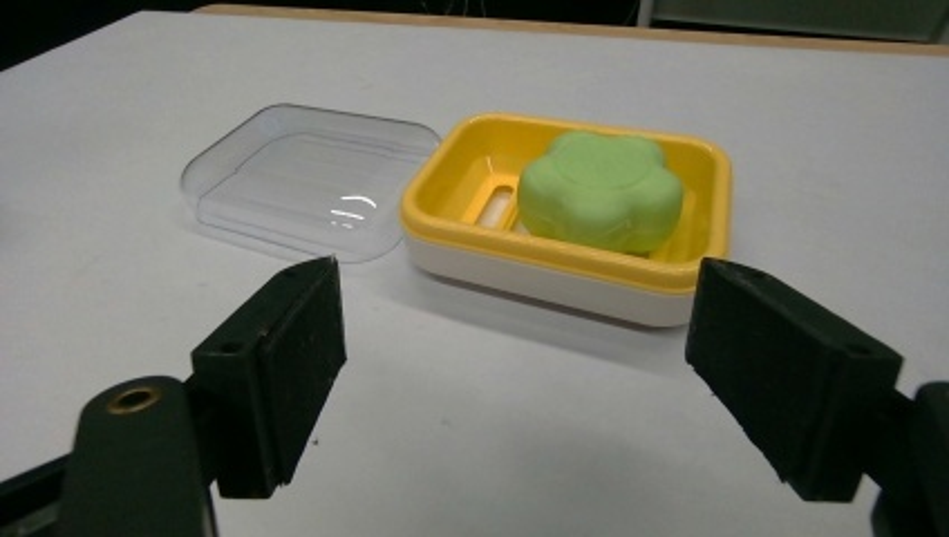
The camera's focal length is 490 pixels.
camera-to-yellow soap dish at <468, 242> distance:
189 mm
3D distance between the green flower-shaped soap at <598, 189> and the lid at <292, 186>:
180 mm
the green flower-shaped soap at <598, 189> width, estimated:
61 mm
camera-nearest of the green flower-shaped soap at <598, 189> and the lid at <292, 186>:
the green flower-shaped soap
